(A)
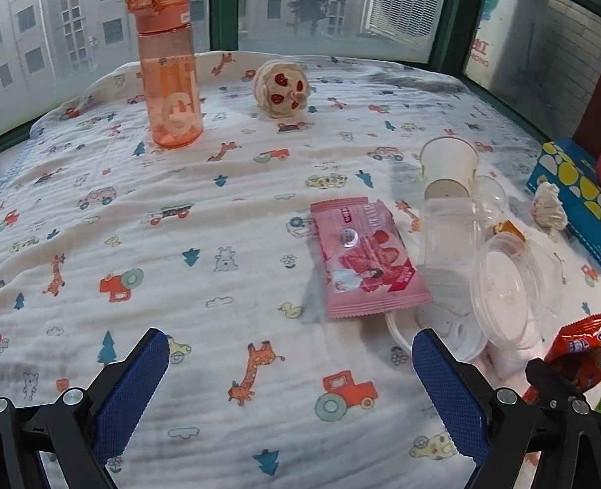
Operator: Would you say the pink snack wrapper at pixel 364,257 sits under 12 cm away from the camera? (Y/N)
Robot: N.
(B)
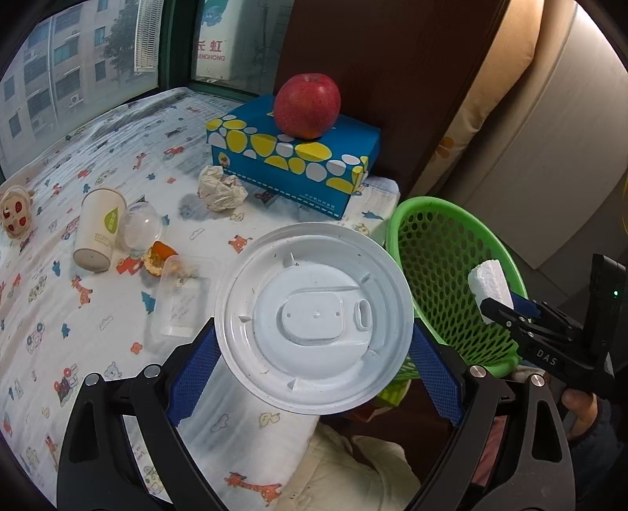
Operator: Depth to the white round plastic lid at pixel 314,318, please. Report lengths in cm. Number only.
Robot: 11.5
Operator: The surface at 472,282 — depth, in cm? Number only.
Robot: 20.9
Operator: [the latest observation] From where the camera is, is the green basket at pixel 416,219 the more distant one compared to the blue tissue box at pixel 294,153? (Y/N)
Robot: Y.
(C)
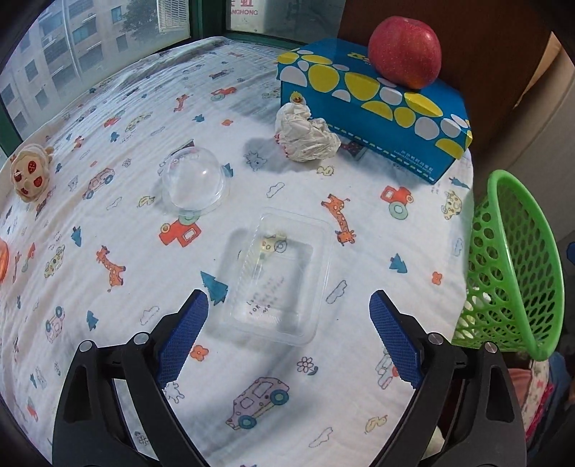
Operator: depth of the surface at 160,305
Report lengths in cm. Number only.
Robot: 14.7
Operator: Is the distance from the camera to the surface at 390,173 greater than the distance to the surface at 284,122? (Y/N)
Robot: Y.
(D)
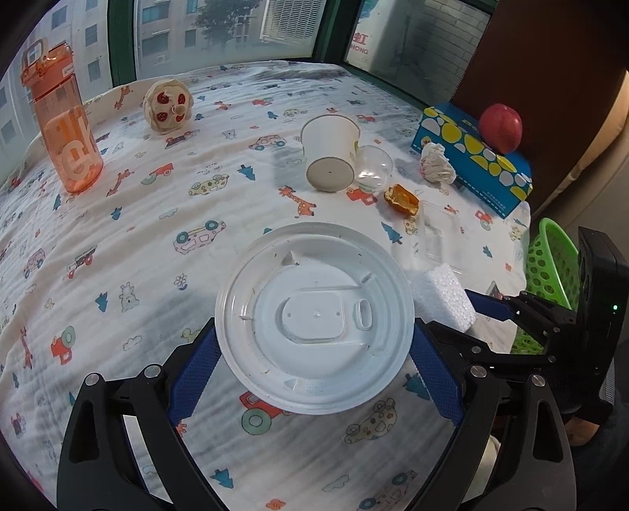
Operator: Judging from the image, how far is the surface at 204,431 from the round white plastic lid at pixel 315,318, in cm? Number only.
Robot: 12.6
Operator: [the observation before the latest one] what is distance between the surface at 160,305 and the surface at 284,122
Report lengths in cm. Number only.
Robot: 18.5
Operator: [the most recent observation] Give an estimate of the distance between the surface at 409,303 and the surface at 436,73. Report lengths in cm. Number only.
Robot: 126.8
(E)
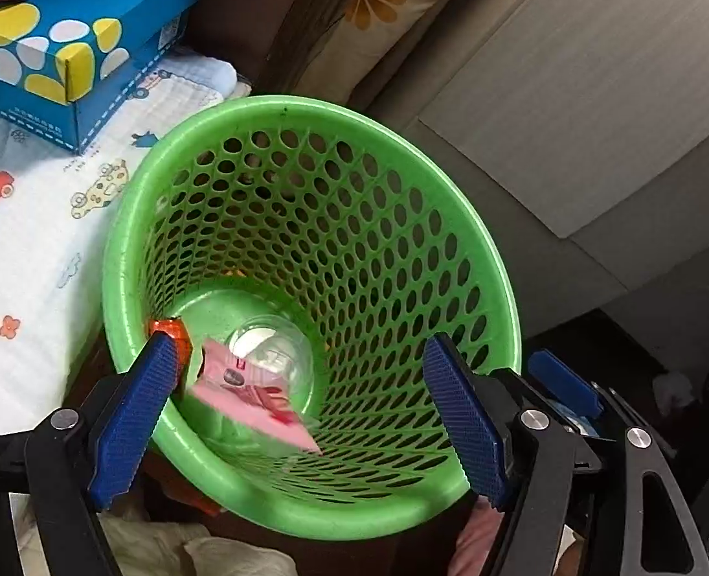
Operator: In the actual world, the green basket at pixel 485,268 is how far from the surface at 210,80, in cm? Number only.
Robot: 25.8
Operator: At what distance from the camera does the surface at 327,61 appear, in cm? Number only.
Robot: 59.4
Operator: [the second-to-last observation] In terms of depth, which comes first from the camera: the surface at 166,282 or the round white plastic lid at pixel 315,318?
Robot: round white plastic lid at pixel 315,318
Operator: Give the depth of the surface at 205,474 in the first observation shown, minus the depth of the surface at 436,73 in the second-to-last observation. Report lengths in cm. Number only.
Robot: -67.4
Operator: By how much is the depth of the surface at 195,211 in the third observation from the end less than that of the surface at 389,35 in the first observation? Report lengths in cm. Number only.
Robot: 44.6
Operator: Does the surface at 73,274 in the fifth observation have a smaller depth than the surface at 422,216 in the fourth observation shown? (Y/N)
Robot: Y.
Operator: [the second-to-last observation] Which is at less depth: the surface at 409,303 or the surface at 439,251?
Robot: surface at 409,303
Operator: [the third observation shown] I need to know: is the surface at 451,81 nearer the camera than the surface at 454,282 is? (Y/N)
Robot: N.
